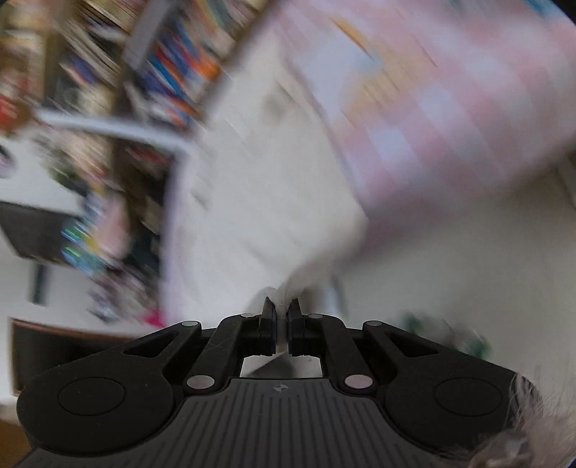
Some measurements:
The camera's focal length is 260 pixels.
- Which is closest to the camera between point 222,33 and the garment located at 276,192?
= garment located at 276,192
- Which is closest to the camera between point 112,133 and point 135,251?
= point 112,133
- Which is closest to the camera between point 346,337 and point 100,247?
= point 346,337
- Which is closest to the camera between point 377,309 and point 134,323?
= point 377,309
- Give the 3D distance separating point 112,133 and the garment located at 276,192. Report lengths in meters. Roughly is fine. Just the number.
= 0.81
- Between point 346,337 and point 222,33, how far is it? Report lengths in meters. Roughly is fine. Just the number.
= 0.82
